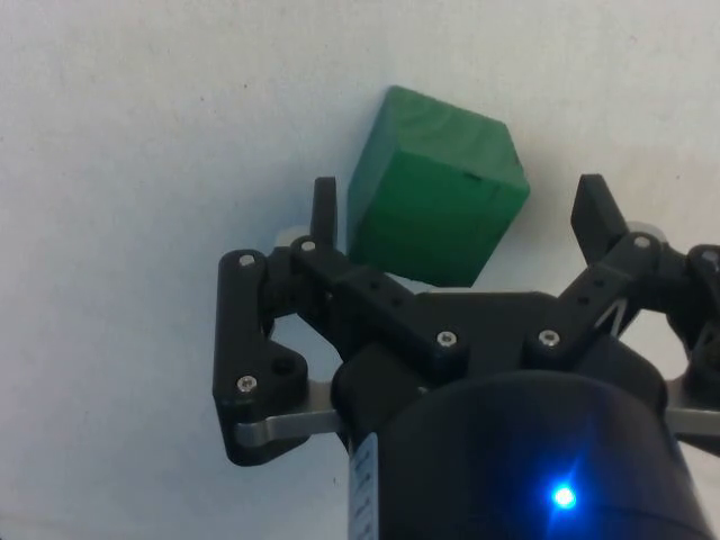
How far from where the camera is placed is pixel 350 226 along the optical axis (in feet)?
0.825

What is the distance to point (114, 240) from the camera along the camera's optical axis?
30.5 centimetres

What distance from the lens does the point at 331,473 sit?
1.357ft

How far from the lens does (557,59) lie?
0.816 feet

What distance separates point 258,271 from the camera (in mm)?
178

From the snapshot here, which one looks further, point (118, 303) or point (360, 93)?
point (118, 303)

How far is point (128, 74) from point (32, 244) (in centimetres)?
10.0

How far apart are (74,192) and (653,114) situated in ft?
0.768

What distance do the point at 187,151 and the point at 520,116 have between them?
132mm

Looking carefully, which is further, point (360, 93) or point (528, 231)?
point (528, 231)

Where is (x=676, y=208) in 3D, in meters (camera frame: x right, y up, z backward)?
(0.132, 0.031, -0.290)

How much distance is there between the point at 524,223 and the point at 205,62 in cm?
14.5

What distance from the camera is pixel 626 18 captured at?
24.0 cm

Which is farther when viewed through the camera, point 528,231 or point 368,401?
point 528,231

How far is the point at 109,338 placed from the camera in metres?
0.344

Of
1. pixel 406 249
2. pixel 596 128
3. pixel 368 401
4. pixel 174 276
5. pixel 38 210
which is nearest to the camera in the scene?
pixel 368 401

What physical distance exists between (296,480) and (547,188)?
0.789 feet

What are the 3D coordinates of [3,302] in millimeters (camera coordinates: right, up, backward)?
(-171, -9, -330)

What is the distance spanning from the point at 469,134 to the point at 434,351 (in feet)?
0.422

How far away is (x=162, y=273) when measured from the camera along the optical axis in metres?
0.317

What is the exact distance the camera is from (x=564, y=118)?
10.38 inches

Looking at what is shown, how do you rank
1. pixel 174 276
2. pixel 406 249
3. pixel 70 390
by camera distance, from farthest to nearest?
pixel 70 390 → pixel 174 276 → pixel 406 249

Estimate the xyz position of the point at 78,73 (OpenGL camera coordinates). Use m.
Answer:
(-0.105, 0.077, -0.256)
